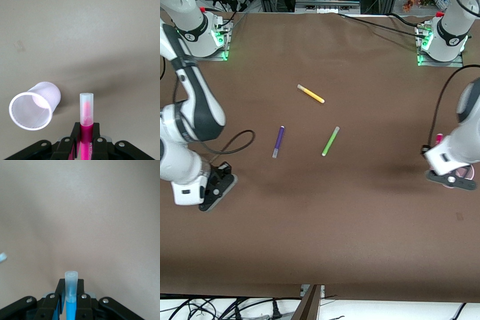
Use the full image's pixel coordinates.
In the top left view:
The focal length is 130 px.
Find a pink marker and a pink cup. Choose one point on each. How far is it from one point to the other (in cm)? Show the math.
Pink marker: at (86, 110), depth: about 14.2 cm
Pink cup: at (33, 106), depth: about 35.5 cm
Gap across the image: about 16.4 cm
Depth gap = 35.5 - 14.2 = 21.3 cm
Total distance = sqrt(gap across the image^2 + depth gap^2) = sqrt(16.4^2 + 21.3^2) = 26.9 cm
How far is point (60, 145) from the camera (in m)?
0.109
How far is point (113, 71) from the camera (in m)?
0.351
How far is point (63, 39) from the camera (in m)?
0.325
